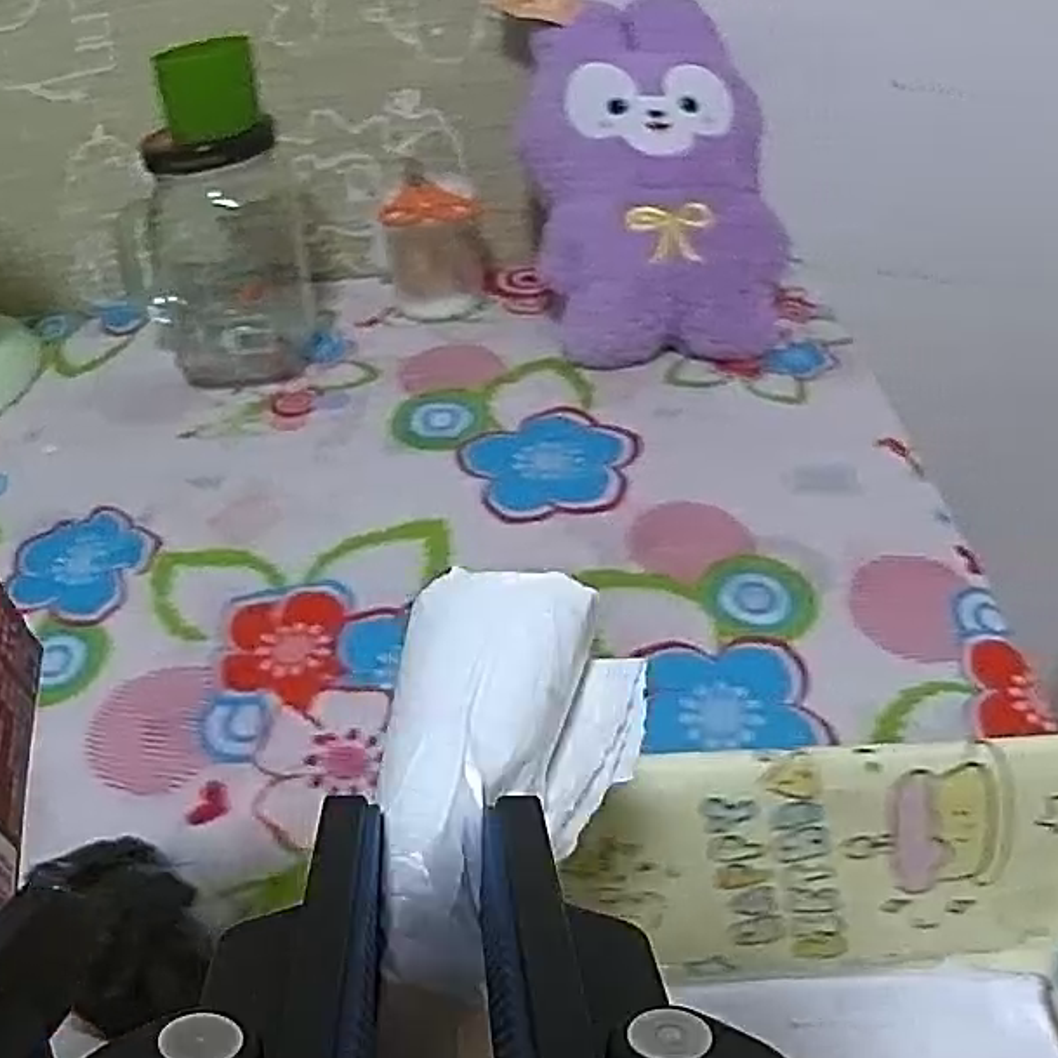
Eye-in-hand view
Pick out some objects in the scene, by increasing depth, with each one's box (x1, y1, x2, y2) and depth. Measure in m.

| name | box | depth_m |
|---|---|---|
| glass jar | [120, 116, 318, 387] | 0.534 |
| small orange-lidded jar | [377, 167, 488, 320] | 0.597 |

